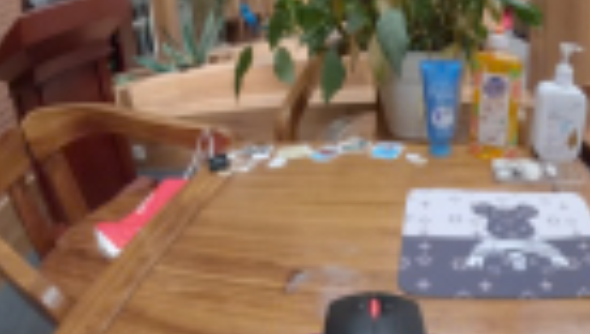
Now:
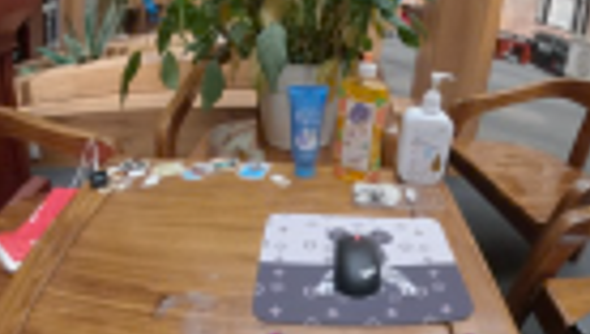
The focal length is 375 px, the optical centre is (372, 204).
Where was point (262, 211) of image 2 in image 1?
[401, 188]
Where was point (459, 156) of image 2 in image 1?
[582, 143]
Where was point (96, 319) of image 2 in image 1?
[215, 295]
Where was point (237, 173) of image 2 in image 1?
[369, 154]
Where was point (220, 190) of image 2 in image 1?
[352, 169]
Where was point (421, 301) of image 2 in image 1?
[574, 274]
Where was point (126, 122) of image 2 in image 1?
[238, 122]
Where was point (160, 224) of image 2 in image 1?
[290, 202]
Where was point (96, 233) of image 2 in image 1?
[216, 212]
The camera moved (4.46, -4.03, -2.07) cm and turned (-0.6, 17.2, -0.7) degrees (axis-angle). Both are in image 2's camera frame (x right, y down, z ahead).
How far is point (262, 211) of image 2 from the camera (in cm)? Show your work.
Match in image 1: (401, 188)
Lens distortion: small
Corrected for the turn = (401, 188) rotated by (0.6, -17.2, 0.7) degrees = (287, 183)
Parallax in y = 183 − 211 = -28 px
Pixels from centre = 183 − 204 = -21 px
Depth = (focal length × move down − pixels from centre × move ahead) ÷ parallax = (375 × (-4.03) − (-21) × (-2.07)) ÷ (-28) = (-1511.25 − 43.47) ÷ (-28) = -1554.72 ÷ (-28) = 55.5 cm
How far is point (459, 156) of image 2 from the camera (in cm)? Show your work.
Match in image 1: (582, 143)
Lens distortion: too large to triangulate
Depth ≈ 128.0 cm
